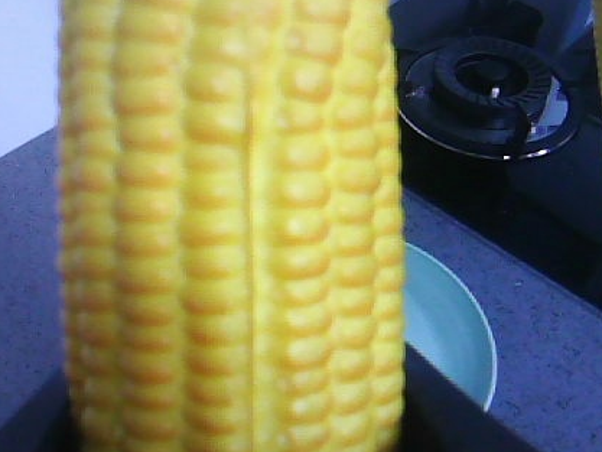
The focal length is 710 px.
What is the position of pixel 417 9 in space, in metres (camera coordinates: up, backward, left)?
(0.228, -0.765, -0.122)

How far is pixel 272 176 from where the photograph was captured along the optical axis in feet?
0.28

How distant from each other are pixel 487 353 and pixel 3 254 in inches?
13.59

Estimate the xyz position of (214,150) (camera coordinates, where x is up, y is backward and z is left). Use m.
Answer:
(0.009, -0.083, 0.010)

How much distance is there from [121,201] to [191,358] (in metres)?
0.02

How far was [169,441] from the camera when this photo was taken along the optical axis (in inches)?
3.45

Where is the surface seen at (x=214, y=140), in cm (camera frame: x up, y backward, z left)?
(1.0, -8.3, 1.0)

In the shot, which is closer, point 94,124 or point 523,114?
point 94,124

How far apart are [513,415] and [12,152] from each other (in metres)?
0.43

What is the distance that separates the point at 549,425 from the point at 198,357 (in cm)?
43.0

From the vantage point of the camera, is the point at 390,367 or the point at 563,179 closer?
the point at 390,367

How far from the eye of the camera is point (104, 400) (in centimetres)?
9.0

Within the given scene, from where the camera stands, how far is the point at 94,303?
3.47 inches

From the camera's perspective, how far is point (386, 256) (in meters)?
0.10

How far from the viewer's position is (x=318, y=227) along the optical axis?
3.51 inches

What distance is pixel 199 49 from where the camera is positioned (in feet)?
0.27

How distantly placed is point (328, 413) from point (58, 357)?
408 millimetres

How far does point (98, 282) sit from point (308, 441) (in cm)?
3.3

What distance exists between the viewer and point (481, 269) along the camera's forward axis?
0.54 meters

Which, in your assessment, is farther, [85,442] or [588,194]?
[588,194]

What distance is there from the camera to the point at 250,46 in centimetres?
8.3
